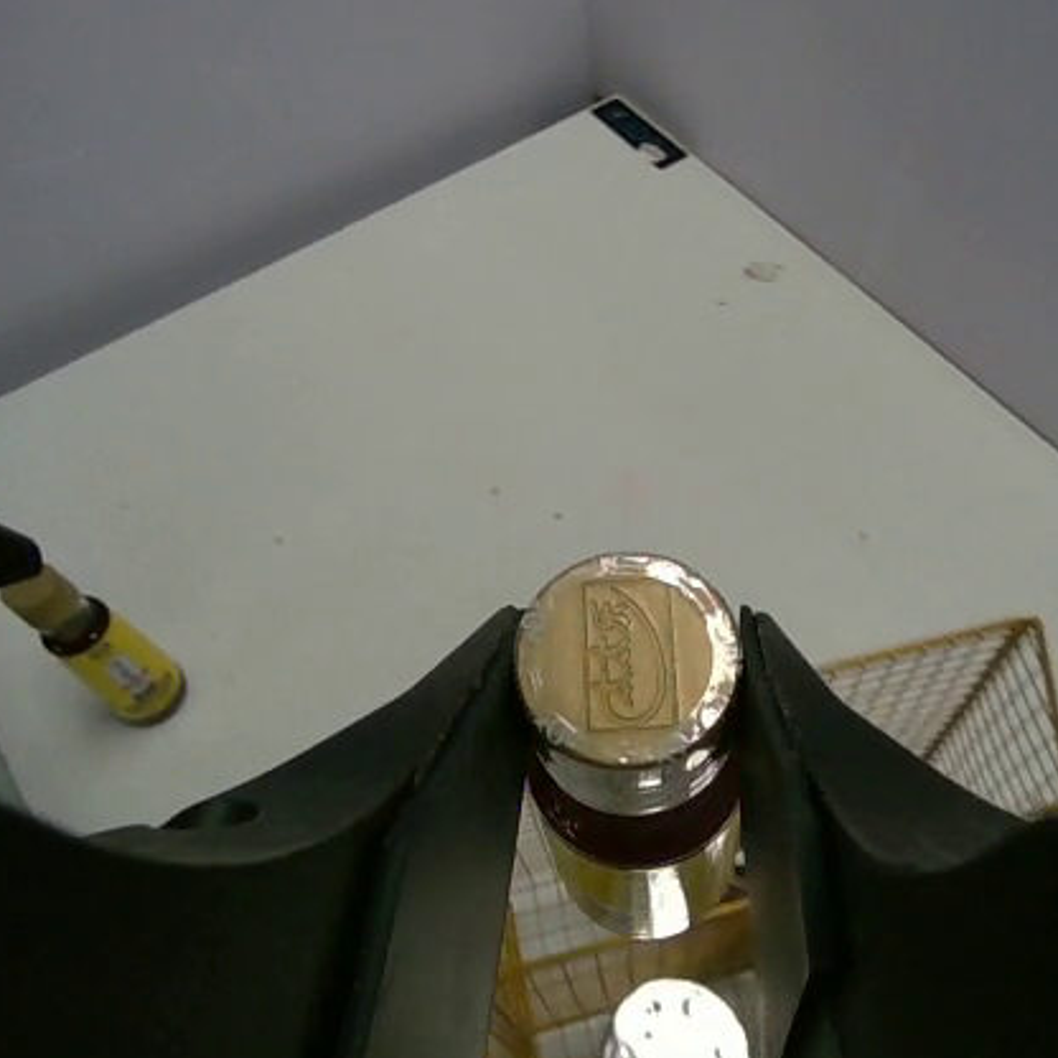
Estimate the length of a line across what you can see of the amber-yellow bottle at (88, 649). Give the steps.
True size ≈ 3.5 cm
Edge pixels: (72, 667), (118, 619)
Size in the image = √((118 − 72)² + (667 − 619)²) = 66 px
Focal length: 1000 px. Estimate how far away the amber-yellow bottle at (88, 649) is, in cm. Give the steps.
Distance from the camera = focal length × true size / size in the image = 1000 × 3.5 / 66 = 53.0 cm
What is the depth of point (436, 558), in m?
0.69
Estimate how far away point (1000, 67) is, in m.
0.61
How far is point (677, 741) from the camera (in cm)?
11.5
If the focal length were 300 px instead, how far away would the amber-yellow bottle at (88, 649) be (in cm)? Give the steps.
Distance from the camera = focal length × true size / size in the image = 300 × 3.5 / 66 = 15.9 cm
